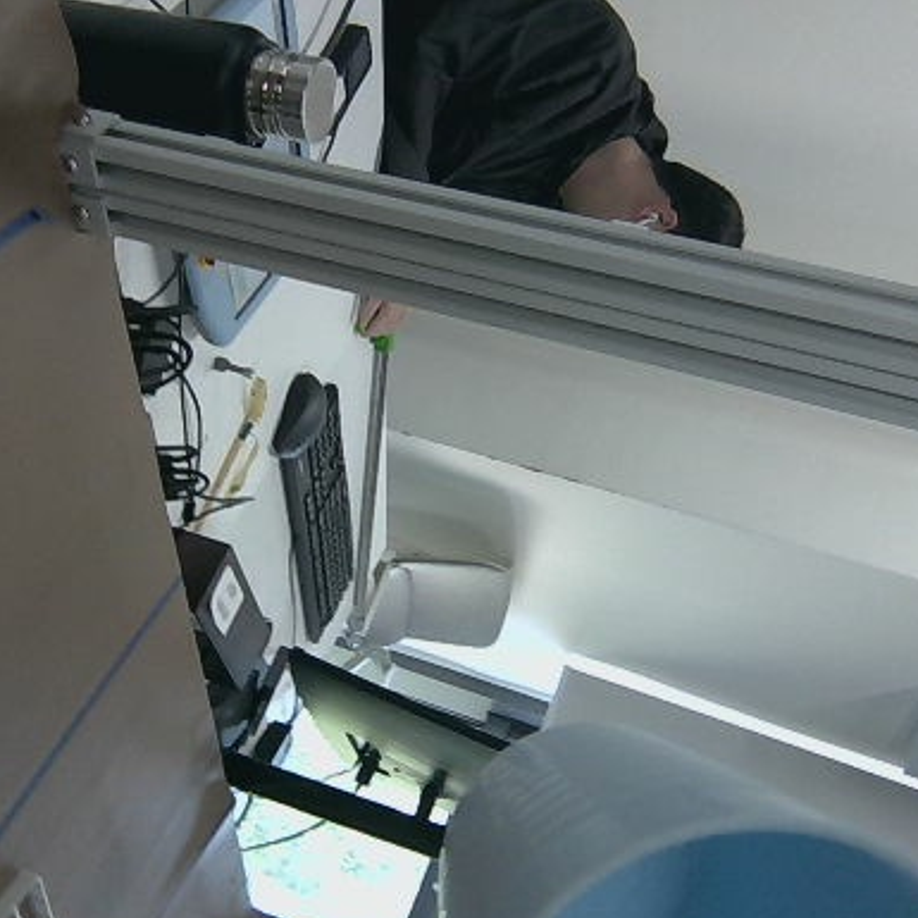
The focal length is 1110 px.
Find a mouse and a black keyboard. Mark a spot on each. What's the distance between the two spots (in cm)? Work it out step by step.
Mouse: at (306, 406), depth ≈ 131.9 cm
Black keyboard: at (315, 482), depth ≈ 144.7 cm
Difference in the image plane ≈ 9.4 cm
Depth difference = 144.7 - 131.9 = 12.8 cm
Distance = sqrt(difference in the image plane^2 + depth difference^2) = sqrt(9.4^2 + 12.8^2) = 15.9 cm
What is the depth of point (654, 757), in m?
0.185
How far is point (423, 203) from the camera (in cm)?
54.7
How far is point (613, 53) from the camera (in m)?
1.445
